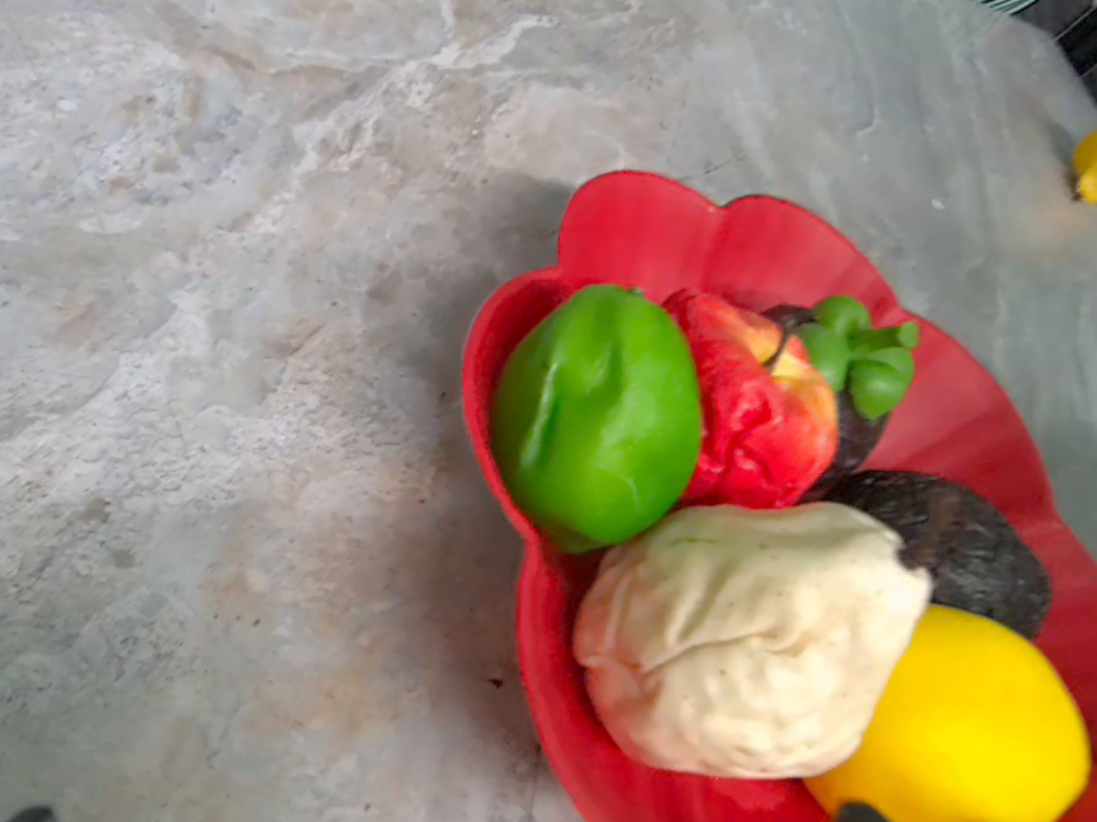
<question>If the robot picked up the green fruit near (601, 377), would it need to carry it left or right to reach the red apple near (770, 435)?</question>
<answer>right</answer>
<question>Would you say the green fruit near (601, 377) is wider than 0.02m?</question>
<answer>Yes.</answer>
